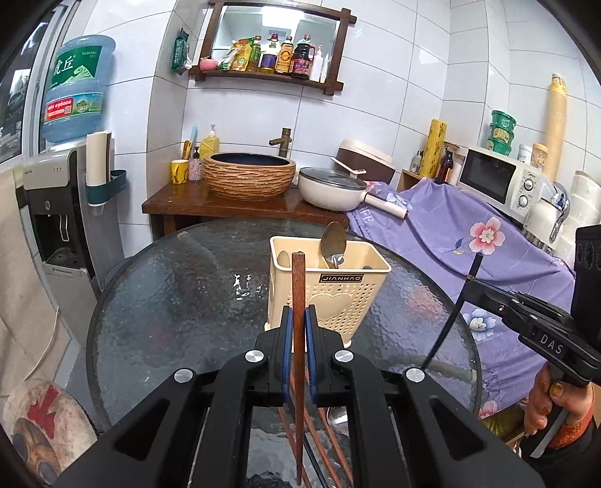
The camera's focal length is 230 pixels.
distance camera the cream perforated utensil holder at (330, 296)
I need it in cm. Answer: about 26.4 cm
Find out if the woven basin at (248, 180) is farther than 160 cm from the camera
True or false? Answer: false
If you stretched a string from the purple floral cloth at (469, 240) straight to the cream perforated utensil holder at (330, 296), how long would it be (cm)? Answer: about 79.5 cm
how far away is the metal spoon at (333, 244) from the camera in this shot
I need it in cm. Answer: about 29.9 cm
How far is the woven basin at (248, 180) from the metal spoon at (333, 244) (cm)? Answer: about 56.1 cm
